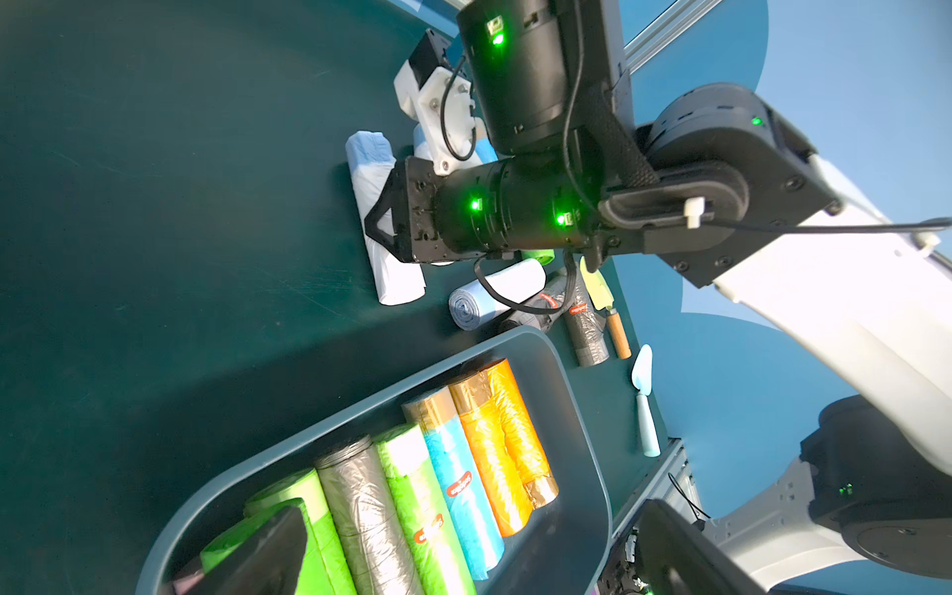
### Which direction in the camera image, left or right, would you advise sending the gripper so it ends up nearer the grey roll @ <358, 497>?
Left.

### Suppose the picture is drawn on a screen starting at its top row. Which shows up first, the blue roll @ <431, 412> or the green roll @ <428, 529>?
The blue roll.

